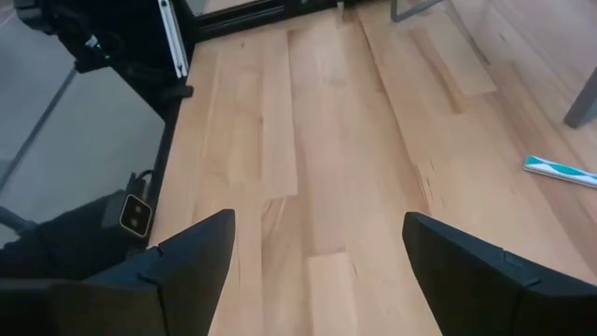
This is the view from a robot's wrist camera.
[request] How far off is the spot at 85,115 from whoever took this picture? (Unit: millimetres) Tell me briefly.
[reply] Roughly 2156 millimeters from the viewpoint.
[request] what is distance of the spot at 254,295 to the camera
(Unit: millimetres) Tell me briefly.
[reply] It's 309 millimeters away.
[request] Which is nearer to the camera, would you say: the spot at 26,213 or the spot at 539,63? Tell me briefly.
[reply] It's the spot at 539,63.
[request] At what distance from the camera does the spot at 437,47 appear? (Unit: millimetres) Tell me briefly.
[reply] The depth is 459 millimeters.
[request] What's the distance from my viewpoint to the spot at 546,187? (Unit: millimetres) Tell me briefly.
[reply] Its depth is about 304 millimeters.
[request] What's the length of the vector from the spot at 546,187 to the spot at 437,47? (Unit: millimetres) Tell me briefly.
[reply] They're about 261 millimeters apart.
